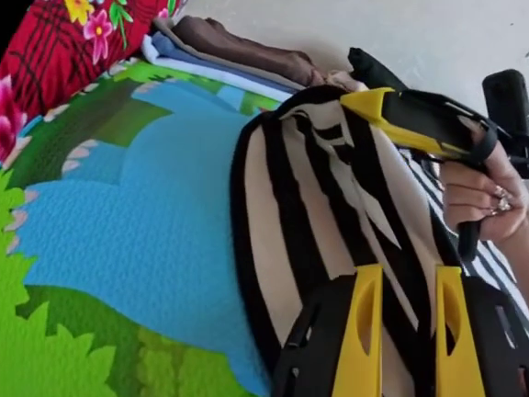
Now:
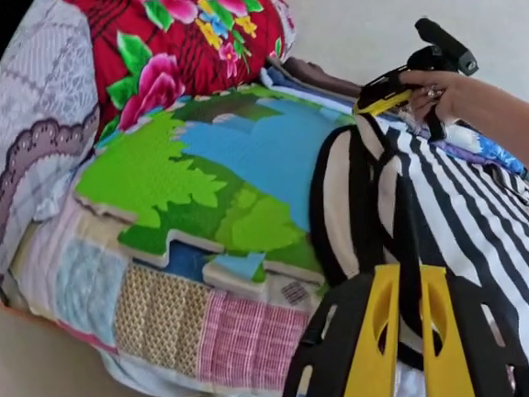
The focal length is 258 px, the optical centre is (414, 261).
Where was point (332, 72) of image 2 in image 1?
[236, 29]
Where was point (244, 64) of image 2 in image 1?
[120, 37]
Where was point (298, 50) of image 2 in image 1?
[196, 4]
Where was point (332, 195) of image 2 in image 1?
[277, 299]
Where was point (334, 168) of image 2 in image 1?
[261, 227]
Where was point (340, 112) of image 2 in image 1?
[244, 90]
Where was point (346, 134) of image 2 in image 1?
[259, 132]
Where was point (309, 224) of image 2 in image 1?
[271, 382]
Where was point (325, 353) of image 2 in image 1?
on the gripper
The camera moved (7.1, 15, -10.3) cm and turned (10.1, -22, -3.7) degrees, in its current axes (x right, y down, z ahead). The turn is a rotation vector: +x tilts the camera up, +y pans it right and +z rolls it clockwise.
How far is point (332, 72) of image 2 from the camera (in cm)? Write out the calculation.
Match in image 1: (236, 29)
Lens distortion: too large to triangulate
Depth by eye ≈ 100.3 cm
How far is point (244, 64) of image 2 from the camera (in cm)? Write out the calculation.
Match in image 1: (120, 37)
Lens distortion: too large to triangulate
Depth by eye ≈ 44.8 cm
